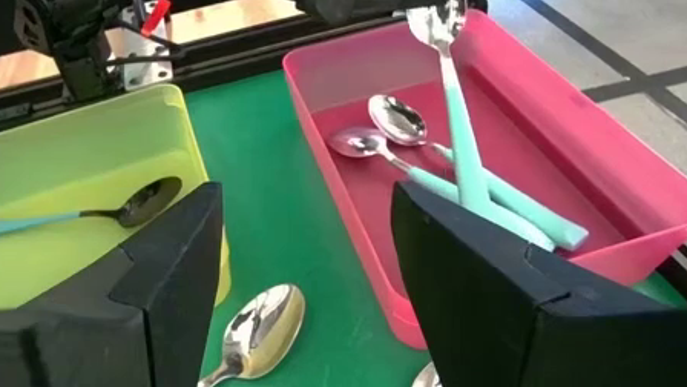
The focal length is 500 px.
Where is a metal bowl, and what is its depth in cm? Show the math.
Location: (262, 320)
Opposite edges: (226, 328), (275, 368)
Apparent size = √((275 − 226)² + (368 − 328)²) = 63 px
Real size ≈ 3.6 cm
Distance = focal length × real size / apparent size = 500 × 3.6 / 63 = 28.6 cm
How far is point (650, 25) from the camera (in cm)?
187.7
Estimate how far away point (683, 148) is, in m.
1.411
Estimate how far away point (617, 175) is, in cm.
32.7
